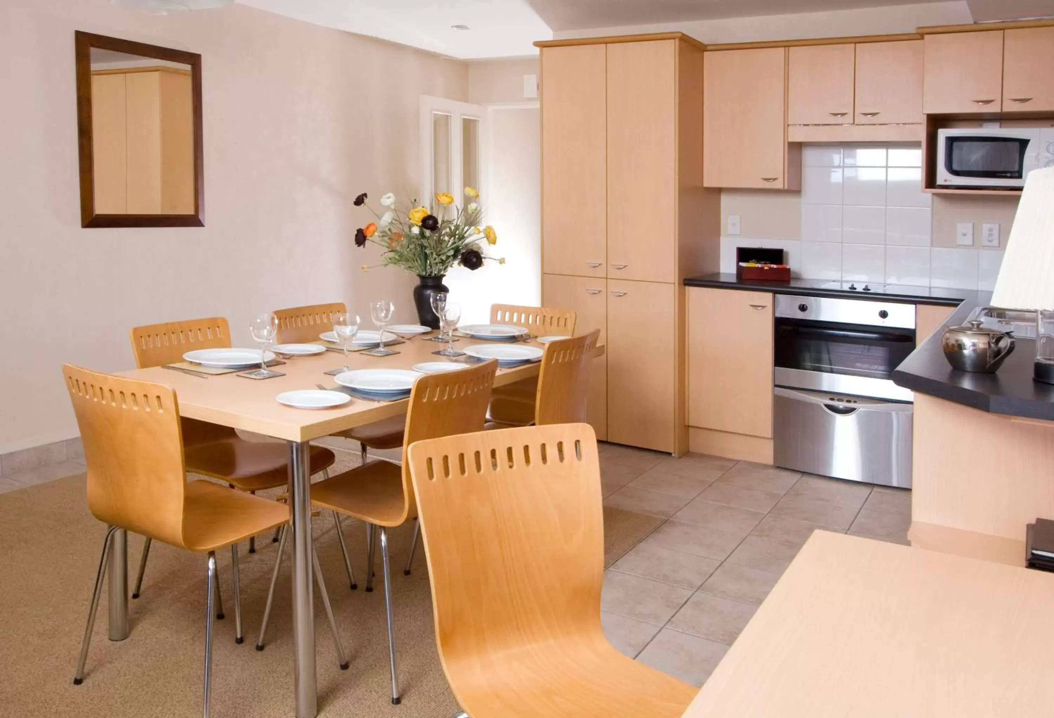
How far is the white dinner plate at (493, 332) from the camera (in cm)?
386.1
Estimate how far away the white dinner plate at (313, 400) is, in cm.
259.2
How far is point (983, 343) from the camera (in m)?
2.23
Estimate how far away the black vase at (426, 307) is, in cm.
466.0
